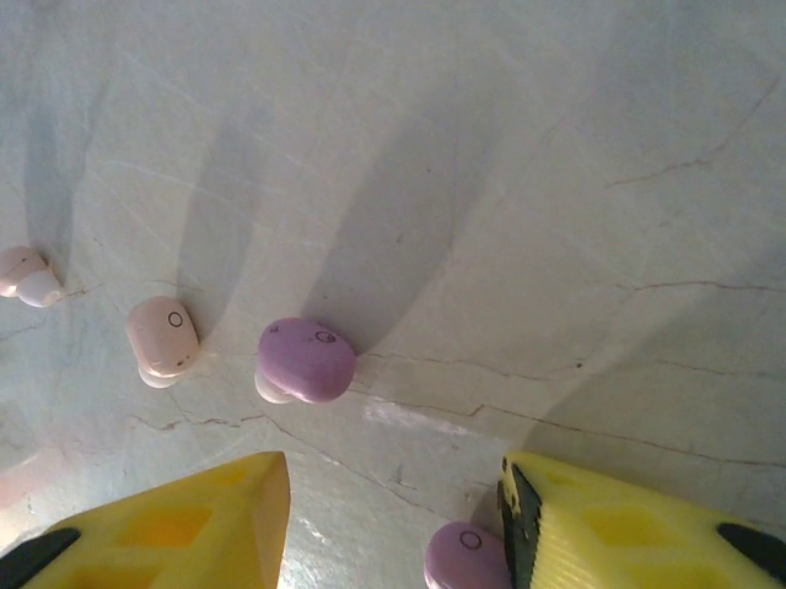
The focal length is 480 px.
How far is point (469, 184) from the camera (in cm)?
8.2
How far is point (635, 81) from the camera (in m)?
0.07
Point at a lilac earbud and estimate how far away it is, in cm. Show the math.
Position in the image: (307, 362)
Edge pixels: (258, 360), (355, 360)
Apparent size = 355 - 258 = 97 px
True size ~ 2.0 cm
Depth = focal length * true size / apparent size = 480 * 2.0 / 97 = 9.9 cm
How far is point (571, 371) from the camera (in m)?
0.08
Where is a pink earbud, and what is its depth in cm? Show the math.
Position in the image: (26, 276)
Edge pixels: (31, 249), (31, 304)
Apparent size = 304 - 249 = 55 px
True size ~ 1.9 cm
Depth = focal length * true size / apparent size = 480 * 1.9 / 55 = 16.6 cm
